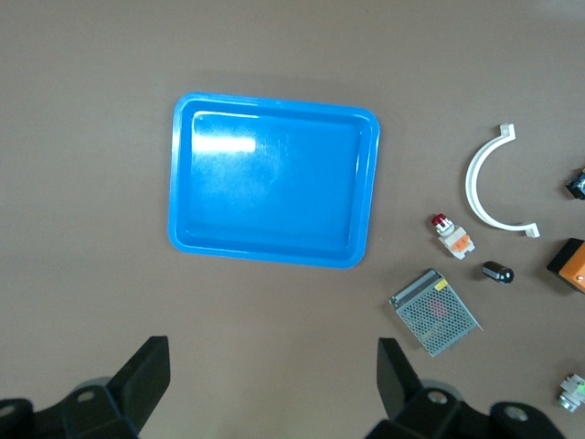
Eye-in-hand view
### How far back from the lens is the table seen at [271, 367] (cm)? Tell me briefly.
The camera is separated from the table seen at [271, 367] by 65.4 centimetres.

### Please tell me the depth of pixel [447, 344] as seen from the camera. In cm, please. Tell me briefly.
The estimated depth of pixel [447, 344] from the camera is 61.3 centimetres.

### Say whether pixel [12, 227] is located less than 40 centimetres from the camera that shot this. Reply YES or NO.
NO

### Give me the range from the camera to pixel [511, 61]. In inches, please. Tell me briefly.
Pixel [511, 61] appears at a camera distance of 22.8 inches.

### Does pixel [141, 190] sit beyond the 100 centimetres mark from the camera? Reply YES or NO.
NO

